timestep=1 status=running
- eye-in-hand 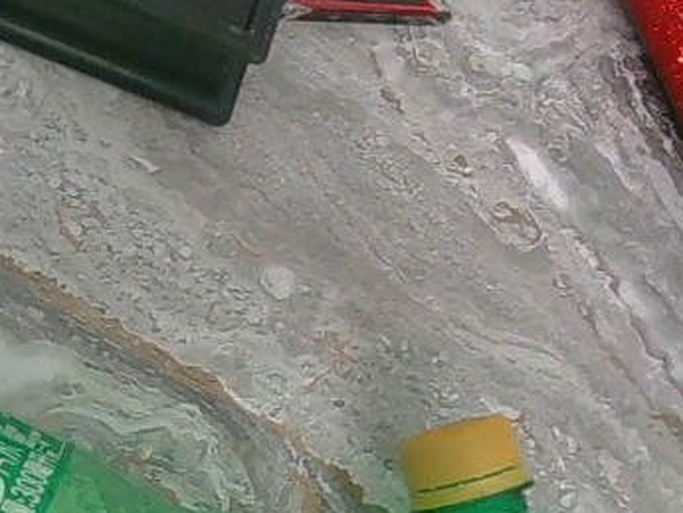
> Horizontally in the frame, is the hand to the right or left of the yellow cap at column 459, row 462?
Left.
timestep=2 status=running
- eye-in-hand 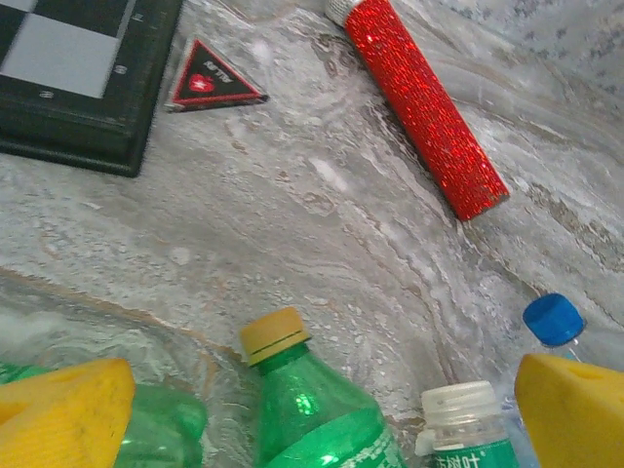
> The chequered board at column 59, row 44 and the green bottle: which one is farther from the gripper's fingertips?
The chequered board.
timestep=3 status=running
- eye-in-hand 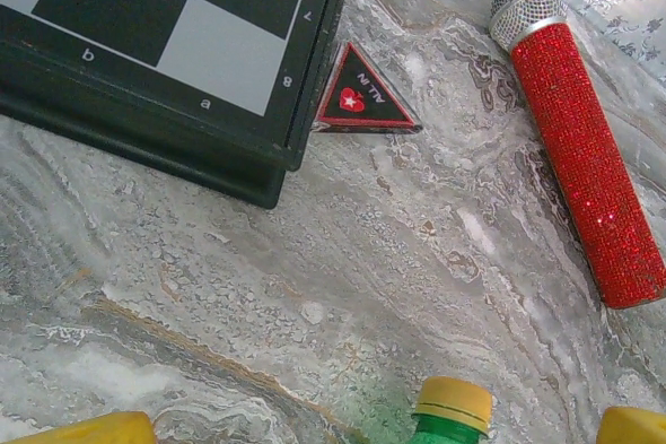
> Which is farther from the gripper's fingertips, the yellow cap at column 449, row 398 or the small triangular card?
The small triangular card.
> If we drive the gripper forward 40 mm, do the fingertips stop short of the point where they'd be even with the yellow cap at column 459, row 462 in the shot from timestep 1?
Yep.
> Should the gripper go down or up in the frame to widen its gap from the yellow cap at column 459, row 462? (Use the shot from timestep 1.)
Up.
